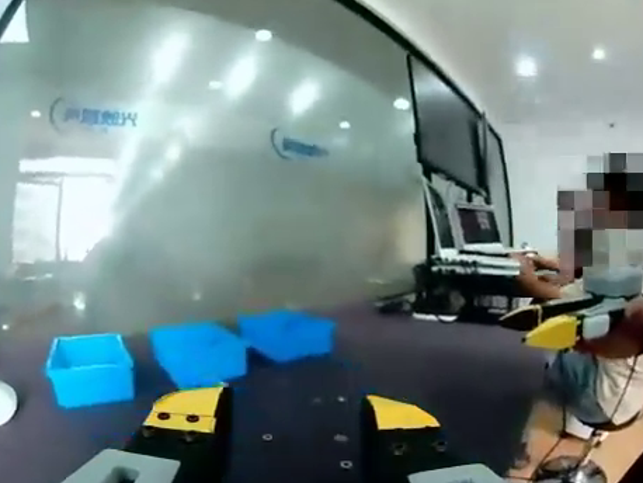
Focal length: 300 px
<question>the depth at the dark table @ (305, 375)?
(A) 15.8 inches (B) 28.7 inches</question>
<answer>(A)</answer>
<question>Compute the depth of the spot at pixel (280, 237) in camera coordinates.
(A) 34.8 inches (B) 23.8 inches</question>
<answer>(A)</answer>
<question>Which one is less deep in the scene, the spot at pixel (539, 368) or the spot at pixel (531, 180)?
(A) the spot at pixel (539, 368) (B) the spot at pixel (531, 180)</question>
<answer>(A)</answer>
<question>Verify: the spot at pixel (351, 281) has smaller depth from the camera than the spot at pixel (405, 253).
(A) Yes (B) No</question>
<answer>(A)</answer>
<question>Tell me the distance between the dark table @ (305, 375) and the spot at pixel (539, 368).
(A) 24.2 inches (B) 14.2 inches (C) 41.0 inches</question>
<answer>(B)</answer>
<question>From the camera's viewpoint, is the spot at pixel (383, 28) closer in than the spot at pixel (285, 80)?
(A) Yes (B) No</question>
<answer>(B)</answer>
